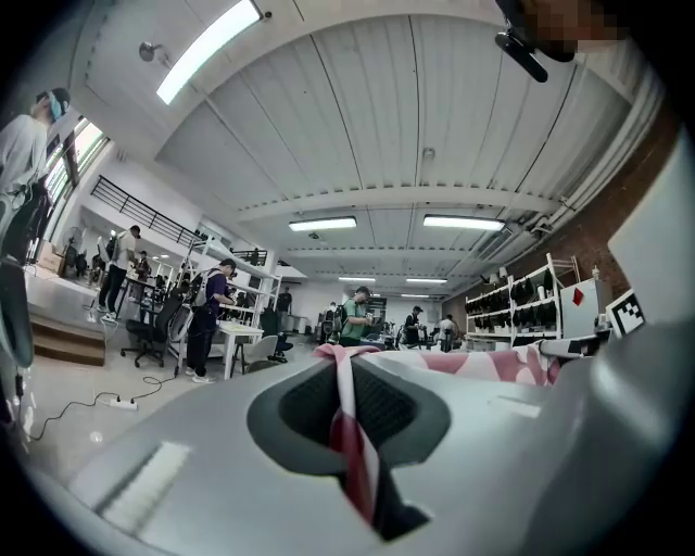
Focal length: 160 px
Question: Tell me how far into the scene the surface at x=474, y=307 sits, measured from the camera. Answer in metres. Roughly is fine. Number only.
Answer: 3.5

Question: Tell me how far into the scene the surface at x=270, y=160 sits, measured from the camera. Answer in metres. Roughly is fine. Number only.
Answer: 1.8

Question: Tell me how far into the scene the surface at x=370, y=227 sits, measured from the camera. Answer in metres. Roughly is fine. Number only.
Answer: 3.2

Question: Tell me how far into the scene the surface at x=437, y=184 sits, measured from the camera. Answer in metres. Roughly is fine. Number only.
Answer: 1.9

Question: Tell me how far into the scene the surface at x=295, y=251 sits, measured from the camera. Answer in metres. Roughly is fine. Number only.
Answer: 4.6

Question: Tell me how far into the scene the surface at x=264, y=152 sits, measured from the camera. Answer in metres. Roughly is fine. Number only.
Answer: 1.7

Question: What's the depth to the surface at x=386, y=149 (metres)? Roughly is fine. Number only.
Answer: 1.5

